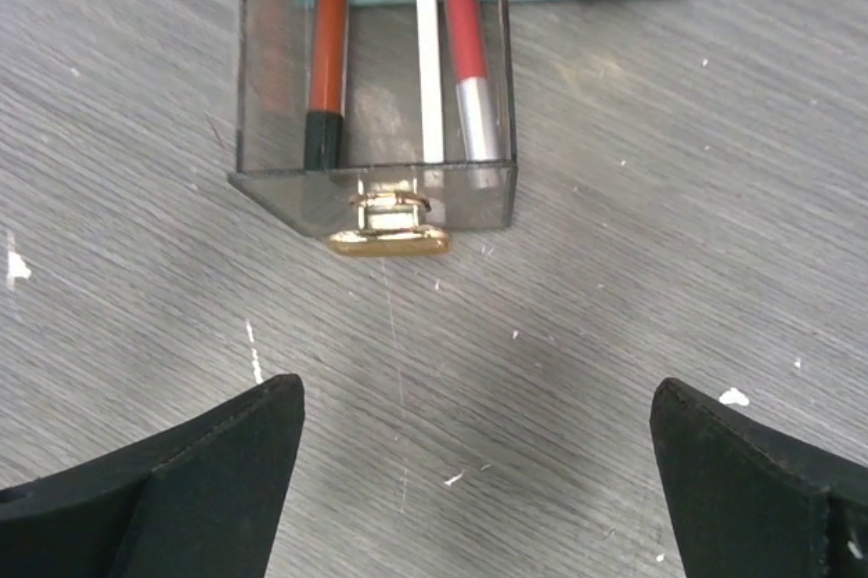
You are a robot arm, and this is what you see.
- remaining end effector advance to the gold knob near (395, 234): 5.8 centimeters
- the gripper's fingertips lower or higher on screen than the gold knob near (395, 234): lower
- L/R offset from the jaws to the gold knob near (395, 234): 2.4 centimeters to the left
